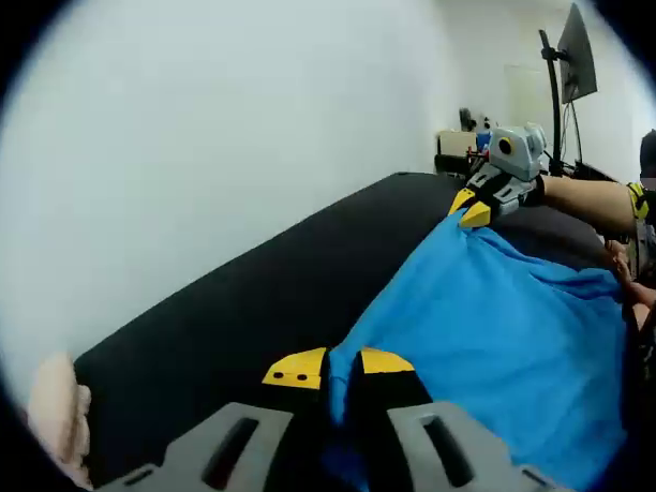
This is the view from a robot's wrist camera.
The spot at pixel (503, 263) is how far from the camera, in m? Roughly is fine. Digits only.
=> 0.21
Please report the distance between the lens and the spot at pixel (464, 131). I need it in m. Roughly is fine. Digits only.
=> 1.69
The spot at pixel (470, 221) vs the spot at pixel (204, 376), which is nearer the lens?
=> spot at pixel (204, 376)
